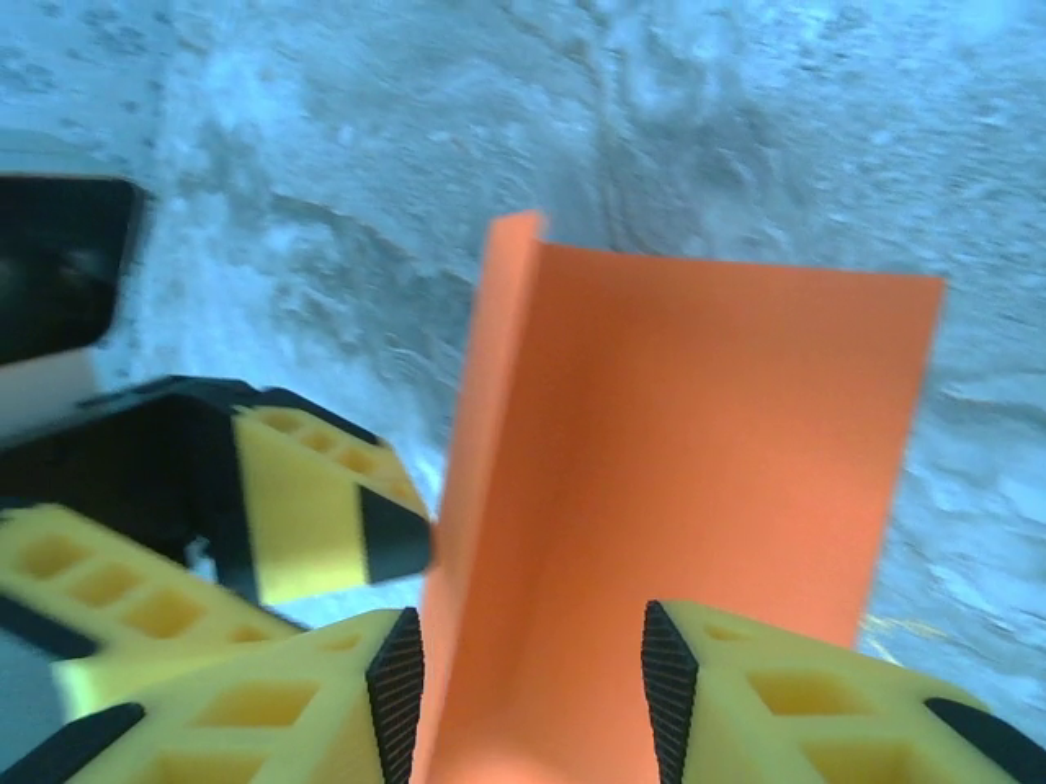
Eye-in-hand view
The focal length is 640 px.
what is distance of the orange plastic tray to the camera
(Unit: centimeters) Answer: Depth: 17.8 cm.
